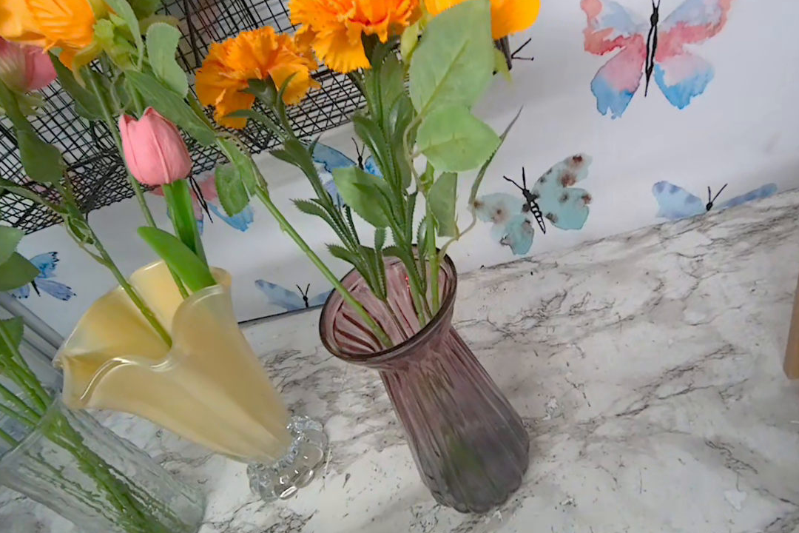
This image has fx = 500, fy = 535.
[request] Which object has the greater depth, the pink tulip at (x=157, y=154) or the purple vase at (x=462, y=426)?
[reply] I'd go with the purple vase.
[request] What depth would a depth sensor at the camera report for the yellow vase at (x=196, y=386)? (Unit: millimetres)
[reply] The depth is 382mm.
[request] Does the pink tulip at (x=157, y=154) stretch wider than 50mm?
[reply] No.
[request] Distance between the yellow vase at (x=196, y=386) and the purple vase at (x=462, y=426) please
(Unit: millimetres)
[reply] About 207mm apart.
